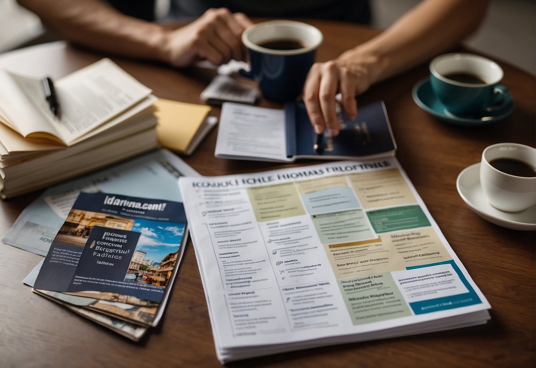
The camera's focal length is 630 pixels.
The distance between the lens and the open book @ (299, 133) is 846 millimeters.
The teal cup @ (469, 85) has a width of 87 millimeters.
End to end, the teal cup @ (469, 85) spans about 123 millimeters.
